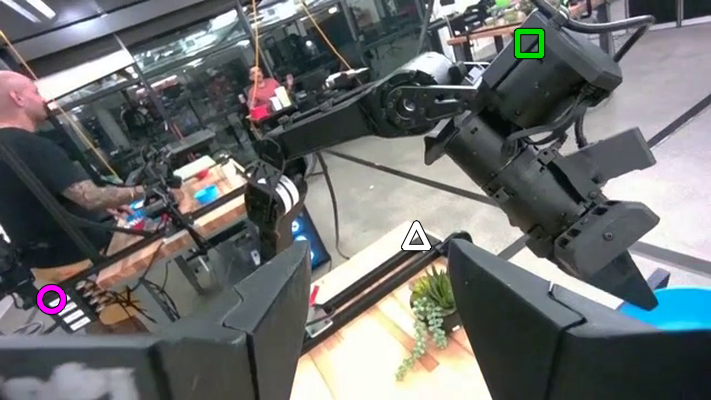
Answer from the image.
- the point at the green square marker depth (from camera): 0.24 meters
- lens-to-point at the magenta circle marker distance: 1.43 meters
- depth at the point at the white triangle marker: 0.89 meters
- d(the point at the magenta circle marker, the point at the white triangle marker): 1.51 meters
